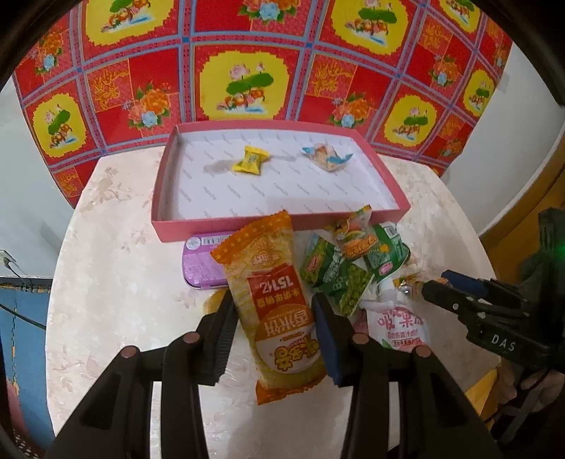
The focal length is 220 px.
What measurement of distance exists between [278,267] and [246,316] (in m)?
0.031

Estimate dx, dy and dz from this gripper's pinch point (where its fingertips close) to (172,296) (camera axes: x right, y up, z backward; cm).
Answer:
(-8.5, -1.2, -3.2)

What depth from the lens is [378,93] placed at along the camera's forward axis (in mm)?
247

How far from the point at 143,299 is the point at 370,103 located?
389mm

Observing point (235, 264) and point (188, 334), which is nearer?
point (188, 334)

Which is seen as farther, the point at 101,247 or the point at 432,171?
the point at 432,171

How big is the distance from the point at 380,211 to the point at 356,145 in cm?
15.8

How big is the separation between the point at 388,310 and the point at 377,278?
35 millimetres

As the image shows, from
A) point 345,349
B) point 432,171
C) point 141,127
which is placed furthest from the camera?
point 432,171

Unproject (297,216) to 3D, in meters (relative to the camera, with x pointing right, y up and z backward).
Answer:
(0.021, 0.021, -0.190)

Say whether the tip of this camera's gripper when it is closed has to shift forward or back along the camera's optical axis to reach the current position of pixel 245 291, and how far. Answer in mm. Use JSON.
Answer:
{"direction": "back", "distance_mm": 21}

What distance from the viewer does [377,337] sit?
140mm

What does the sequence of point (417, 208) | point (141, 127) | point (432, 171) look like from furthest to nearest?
point (432, 171) → point (417, 208) → point (141, 127)

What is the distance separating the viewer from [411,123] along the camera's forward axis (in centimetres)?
29.1

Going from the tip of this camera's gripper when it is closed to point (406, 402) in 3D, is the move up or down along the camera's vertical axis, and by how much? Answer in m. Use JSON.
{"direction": "down", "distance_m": 0.024}

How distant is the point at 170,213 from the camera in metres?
0.204

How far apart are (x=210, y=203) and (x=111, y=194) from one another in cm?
13.5

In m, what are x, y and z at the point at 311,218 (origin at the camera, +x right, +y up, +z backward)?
(0.035, 0.021, -0.198)

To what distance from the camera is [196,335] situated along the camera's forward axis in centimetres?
7.9

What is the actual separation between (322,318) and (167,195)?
19.9 cm

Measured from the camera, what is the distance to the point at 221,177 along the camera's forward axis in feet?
0.792

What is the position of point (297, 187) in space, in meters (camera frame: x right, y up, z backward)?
(0.028, 0.063, -0.250)

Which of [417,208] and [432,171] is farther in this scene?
[432,171]

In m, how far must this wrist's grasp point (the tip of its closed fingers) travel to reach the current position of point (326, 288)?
0.056

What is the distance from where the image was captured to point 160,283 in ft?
0.546

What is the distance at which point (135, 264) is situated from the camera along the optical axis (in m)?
0.170

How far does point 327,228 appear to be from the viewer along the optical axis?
219mm
